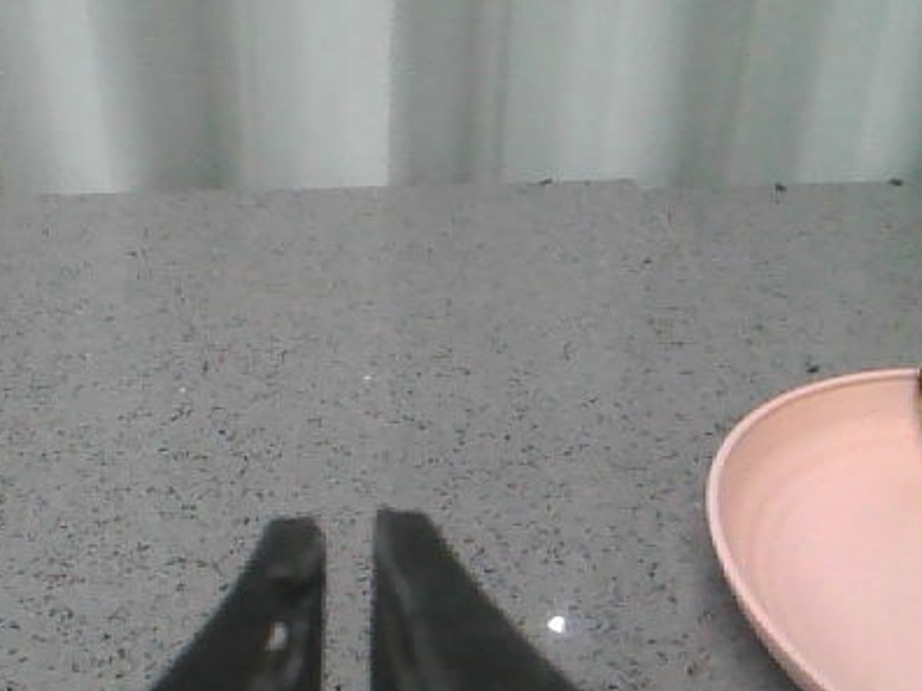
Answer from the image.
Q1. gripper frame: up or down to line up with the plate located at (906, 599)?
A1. down

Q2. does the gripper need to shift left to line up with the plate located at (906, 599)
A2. no

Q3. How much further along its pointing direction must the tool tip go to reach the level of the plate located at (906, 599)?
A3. 19.4 centimeters

